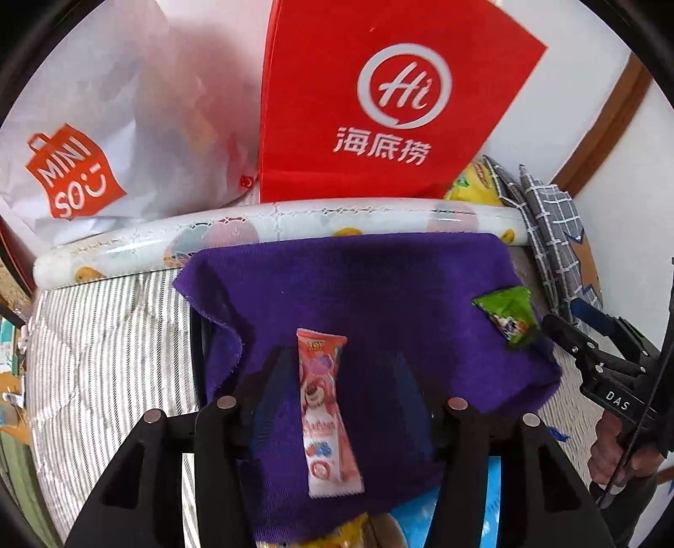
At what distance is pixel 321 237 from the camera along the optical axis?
212 mm

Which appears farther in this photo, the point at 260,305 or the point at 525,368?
the point at 525,368

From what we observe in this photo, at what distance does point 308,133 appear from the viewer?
0.193 metres

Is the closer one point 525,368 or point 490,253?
point 525,368

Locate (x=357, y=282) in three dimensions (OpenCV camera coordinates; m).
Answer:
(0.013, -0.004, 0.233)

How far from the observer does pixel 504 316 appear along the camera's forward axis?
8.55 inches

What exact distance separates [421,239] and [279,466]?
9.23 inches

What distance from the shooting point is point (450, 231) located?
259 millimetres

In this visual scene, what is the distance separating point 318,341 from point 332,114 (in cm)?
18.3

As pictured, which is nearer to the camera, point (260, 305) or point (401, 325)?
point (260, 305)

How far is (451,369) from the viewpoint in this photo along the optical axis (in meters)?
0.215

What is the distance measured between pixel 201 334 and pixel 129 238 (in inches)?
4.22

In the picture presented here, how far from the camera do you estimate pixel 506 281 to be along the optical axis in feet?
0.884

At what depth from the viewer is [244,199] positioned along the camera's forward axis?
0.260 metres

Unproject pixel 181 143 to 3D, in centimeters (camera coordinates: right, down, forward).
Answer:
(-12.2, -10.8, 14.7)

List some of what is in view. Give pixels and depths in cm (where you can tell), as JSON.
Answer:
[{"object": "white shopping bag", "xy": [105, 139]}, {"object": "green packet", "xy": [508, 316], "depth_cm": 21.3}, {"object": "pink bear-print snack stick", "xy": [324, 405], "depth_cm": 15.3}, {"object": "purple cloth", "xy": [379, 287], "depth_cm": 23.8}]

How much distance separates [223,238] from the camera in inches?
7.19

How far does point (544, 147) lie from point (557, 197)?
0.120 meters
